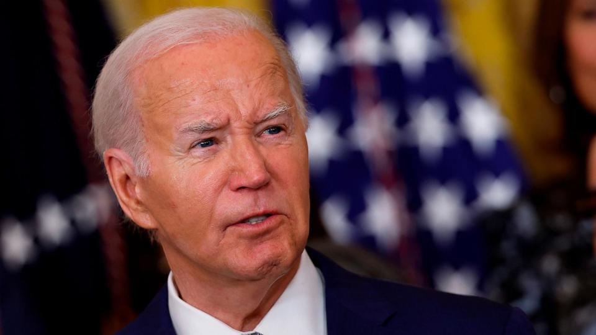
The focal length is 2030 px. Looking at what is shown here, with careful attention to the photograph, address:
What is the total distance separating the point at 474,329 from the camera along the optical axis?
477 centimetres

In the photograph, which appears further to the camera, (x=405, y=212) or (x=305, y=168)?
(x=405, y=212)

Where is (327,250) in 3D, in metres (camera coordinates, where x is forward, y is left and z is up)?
(6.98, -0.10, -0.28)

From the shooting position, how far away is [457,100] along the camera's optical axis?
8578mm

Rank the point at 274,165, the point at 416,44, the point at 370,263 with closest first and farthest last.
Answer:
the point at 274,165 < the point at 370,263 < the point at 416,44

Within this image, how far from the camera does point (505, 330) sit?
476 cm

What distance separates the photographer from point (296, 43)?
28.4ft

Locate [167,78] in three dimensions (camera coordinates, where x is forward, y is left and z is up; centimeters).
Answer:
(462, 30, 20)

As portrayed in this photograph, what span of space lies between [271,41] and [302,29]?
3.73 metres

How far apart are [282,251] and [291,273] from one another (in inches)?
13.8

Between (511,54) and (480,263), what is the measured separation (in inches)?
35.1

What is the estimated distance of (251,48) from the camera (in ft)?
15.5

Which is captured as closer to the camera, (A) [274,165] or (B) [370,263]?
(A) [274,165]

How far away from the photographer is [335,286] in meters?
5.02

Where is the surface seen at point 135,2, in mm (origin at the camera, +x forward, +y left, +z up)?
(8812, 706, 714)

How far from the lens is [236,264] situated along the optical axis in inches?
178

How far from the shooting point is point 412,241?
8578 mm

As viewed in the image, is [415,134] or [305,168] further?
[415,134]

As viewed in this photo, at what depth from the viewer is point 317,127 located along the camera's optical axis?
860 cm

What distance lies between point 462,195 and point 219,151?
13.4ft

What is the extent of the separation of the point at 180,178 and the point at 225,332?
1.37ft

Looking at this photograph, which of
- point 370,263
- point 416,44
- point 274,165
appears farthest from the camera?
point 416,44

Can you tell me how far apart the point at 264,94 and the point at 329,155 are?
3976 mm
